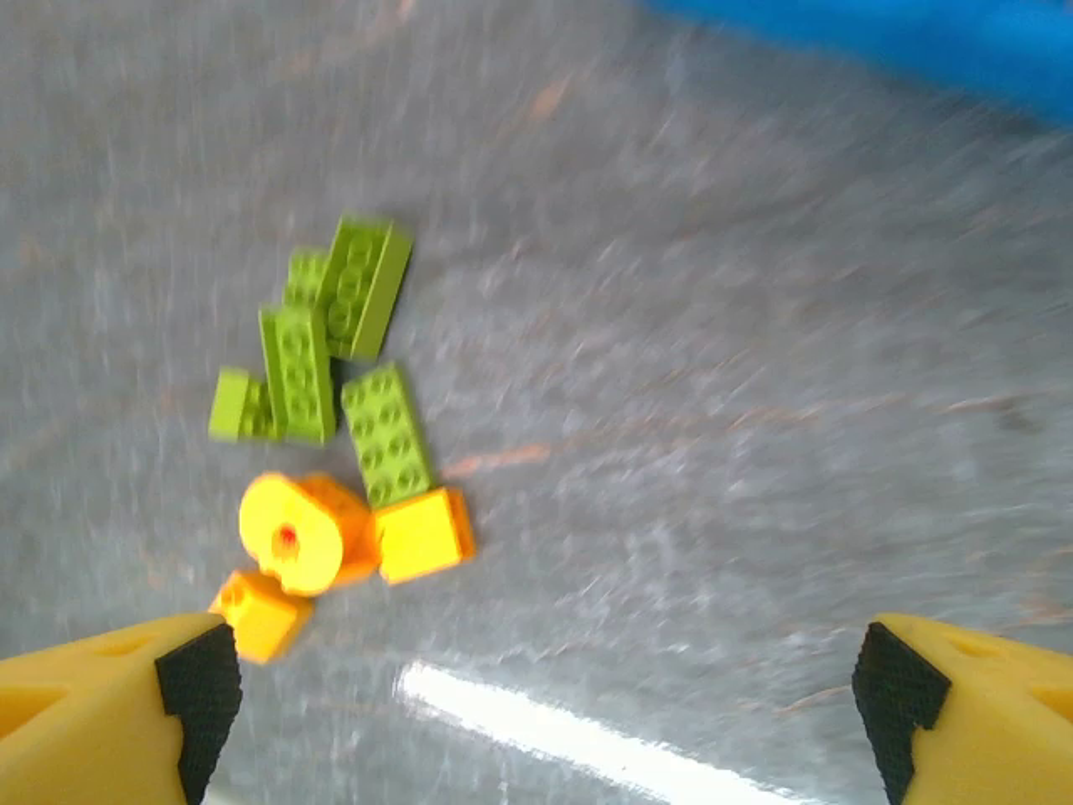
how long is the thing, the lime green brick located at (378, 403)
Best guess, 61 mm.
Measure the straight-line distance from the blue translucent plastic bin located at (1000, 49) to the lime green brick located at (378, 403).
Approximately 270 mm.
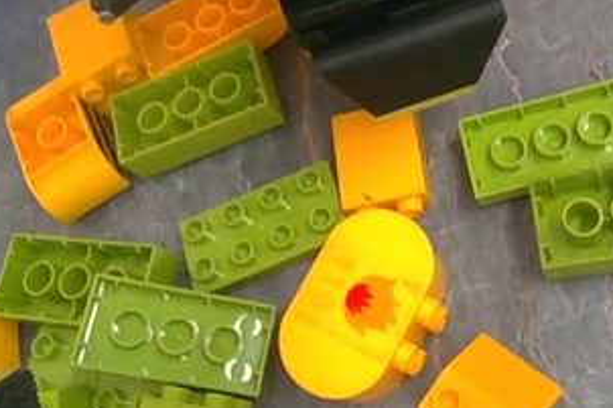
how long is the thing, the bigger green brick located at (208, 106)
Best guess, 67 mm.
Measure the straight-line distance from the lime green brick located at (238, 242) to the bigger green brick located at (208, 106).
Approximately 56 mm.
